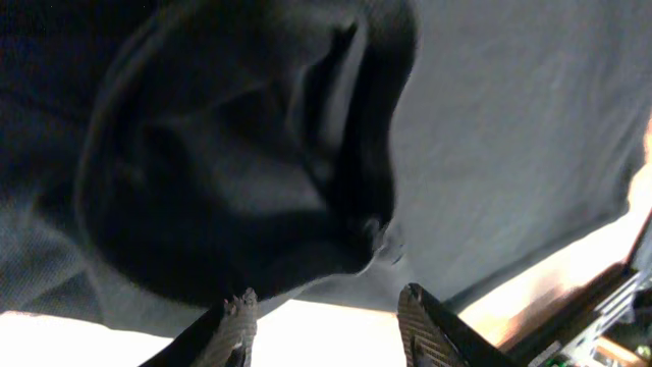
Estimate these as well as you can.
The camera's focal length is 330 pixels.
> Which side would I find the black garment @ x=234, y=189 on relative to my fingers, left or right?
left
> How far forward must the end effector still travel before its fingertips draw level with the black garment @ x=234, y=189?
around 2 in
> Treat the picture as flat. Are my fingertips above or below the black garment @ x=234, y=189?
below
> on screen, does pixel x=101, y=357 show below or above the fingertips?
below
